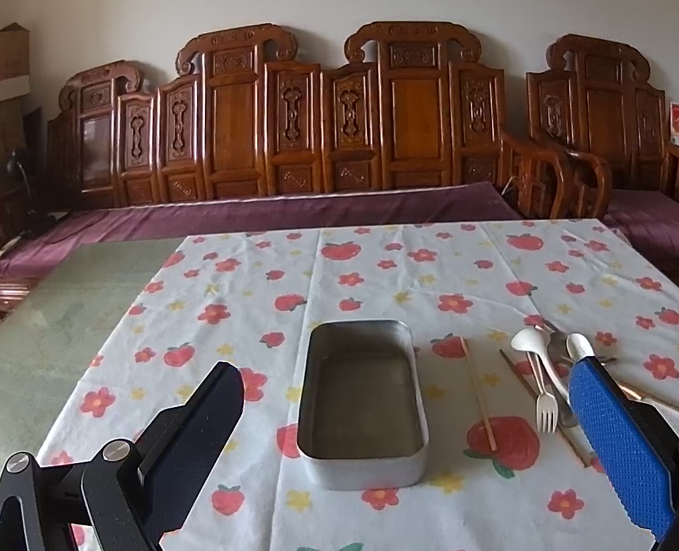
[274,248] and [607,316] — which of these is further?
[274,248]

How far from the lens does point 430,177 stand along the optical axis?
1461mm

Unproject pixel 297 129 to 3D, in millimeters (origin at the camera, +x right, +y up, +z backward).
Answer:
(-171, 543, -1461)

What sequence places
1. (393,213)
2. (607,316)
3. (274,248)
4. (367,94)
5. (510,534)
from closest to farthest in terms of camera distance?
(510,534) < (607,316) < (274,248) < (393,213) < (367,94)

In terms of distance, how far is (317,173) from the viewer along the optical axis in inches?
58.95

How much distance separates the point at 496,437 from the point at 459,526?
117 millimetres

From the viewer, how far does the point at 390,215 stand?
1.242 m

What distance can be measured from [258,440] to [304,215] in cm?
96.5

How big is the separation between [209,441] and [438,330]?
49.5cm

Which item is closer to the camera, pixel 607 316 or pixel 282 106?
pixel 607 316

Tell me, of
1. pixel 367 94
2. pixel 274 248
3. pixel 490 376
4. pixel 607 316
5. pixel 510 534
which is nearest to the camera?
pixel 510 534

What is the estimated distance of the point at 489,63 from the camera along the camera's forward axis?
1.353 meters

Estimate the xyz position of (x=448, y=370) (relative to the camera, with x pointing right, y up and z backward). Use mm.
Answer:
(133, -121, -487)

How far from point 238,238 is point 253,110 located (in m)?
0.786

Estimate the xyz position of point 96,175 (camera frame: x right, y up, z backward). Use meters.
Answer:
(-1.131, 0.425, -1.585)

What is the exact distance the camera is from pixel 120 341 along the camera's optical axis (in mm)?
587

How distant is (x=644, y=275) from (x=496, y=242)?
0.315m

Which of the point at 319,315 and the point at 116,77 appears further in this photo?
the point at 116,77

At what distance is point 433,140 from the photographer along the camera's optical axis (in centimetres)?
142.2

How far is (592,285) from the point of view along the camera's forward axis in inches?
24.00

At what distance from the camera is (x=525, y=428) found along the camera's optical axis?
0.388 metres

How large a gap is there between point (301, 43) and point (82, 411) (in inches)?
56.57

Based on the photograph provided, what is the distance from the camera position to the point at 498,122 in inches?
54.11
